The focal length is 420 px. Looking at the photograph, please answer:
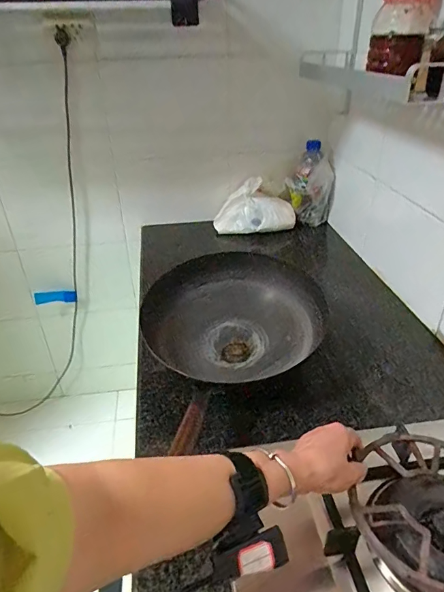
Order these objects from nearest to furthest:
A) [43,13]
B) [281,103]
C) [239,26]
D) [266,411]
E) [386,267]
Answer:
[266,411]
[43,13]
[239,26]
[386,267]
[281,103]

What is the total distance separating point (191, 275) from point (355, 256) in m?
0.542

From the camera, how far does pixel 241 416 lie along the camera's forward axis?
626 mm

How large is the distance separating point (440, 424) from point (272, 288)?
0.361m

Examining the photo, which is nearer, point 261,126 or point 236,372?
point 236,372

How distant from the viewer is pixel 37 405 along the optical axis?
5.051 ft

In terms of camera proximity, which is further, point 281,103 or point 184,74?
point 281,103

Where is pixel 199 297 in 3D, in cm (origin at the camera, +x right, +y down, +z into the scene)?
(-4.5, 0.2, 81.4)

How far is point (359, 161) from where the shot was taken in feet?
3.470

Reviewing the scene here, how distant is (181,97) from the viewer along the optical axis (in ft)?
4.026

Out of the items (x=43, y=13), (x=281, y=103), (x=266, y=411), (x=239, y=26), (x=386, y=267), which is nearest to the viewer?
(x=266, y=411)

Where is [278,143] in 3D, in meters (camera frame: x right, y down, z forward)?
(0.195, -0.530, 1.445)

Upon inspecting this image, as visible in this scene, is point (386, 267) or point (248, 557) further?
point (386, 267)

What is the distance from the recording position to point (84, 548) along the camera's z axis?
0.277 m

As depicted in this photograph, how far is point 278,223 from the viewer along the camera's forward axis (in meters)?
1.170

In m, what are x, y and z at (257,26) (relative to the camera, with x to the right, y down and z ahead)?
(0.089, -0.674, 1.040)

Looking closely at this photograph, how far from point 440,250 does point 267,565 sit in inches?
36.40

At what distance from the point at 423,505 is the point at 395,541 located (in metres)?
0.067

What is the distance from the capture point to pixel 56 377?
1.529 metres

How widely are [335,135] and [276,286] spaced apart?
20.48 inches

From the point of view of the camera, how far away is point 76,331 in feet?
4.863

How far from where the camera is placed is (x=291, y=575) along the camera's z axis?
1.840ft

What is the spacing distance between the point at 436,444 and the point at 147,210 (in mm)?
1107
